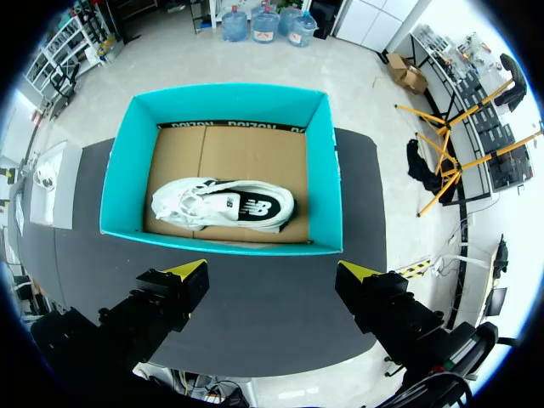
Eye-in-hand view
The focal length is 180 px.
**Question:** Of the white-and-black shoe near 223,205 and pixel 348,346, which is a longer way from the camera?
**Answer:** Looks like pixel 348,346.

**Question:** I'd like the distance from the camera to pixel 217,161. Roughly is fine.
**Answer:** 39 cm, roughly.

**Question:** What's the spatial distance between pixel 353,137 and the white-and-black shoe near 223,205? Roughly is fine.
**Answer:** ~40 cm

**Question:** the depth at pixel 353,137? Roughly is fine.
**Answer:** About 45 cm from the camera.

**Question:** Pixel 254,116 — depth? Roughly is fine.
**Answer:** 37 cm or so.

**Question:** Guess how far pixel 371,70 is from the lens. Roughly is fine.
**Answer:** 160 cm.

